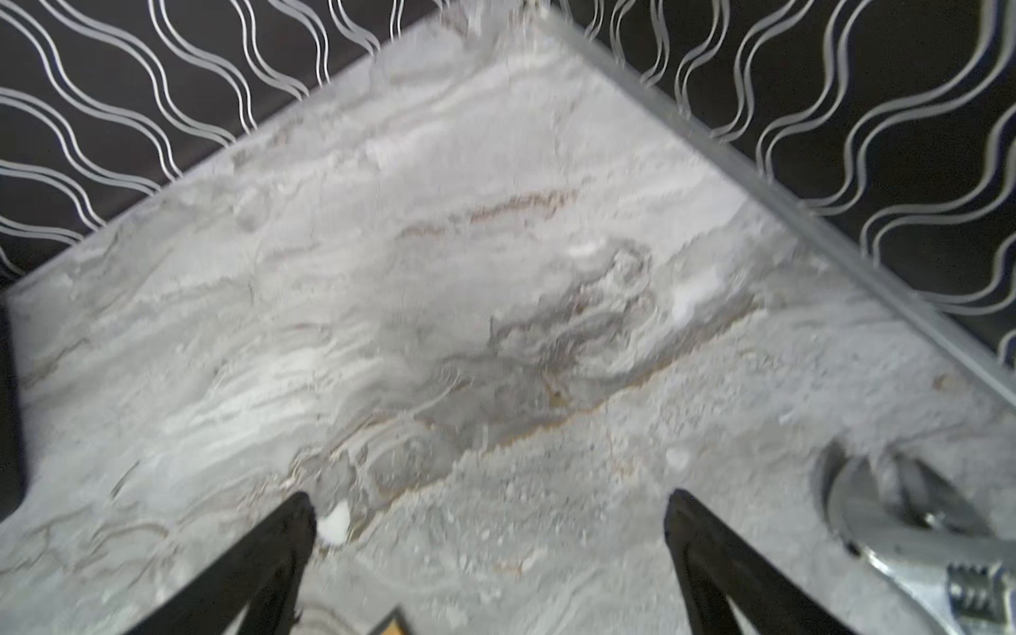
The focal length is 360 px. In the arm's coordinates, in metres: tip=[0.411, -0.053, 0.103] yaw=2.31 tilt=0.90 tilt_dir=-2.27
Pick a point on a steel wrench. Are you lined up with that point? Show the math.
Steel wrench: pixel (908, 528)
Where the gripper would land if lowered vertically: (524, 500)
Offset right in the picture: about 0.156 m
Offset up in the picture: about -0.007 m
Picture right, in the arm's axes = (cos(yaw), sin(yaw)) = (cos(2.31), sin(2.31)) = (-0.674, 0.739)
Picture up, in the arm's axes = (-sin(yaw), cos(yaw)) = (-0.739, -0.674)
Move = offset right * picture right + offset up * picture up = 0.156 * (-0.674, 0.739) + (-0.007) * (-0.739, -0.674) = (-0.100, 0.120) m
Goal = tip + move = (0.411, -0.053) + (-0.100, 0.120) = (0.311, 0.067) m
Length of the move = sqrt((-0.100)^2 + 0.120^2) = 0.156 m
Lined up (within 0.02 m)? 0.156 >= 0.02, so no
